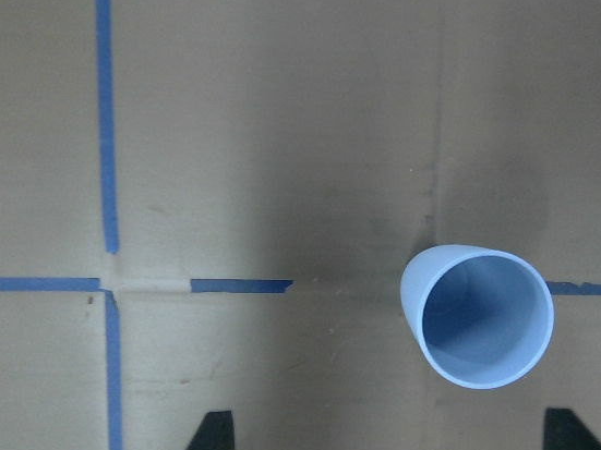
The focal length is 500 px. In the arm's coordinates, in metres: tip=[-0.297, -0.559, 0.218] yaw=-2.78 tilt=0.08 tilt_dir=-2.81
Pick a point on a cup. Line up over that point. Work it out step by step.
Cup: pixel (476, 302)
Where the gripper would land: (345, 279)
Offset right in the image: about 0.094 m
Offset up in the image: about -0.016 m
Image right, in the arm's axes = (cos(yaw), sin(yaw)) = (cos(-2.78), sin(-2.78)) = (-0.935, -0.354)
Image up, in the arm's axes = (-sin(yaw), cos(yaw)) = (0.354, -0.935)
Move = offset right * image right + offset up * image up = 0.094 * (-0.935, -0.354) + (-0.016) * (0.354, -0.935) = (-0.094, -0.018) m
Goal = tip + move = (-0.297, -0.559) + (-0.094, -0.018) = (-0.391, -0.577) m
Distance to move = sqrt((-0.094)^2 + (-0.018)^2) = 0.096 m
Lined up before moving (within 0.02 m)? 0.096 >= 0.02, so no
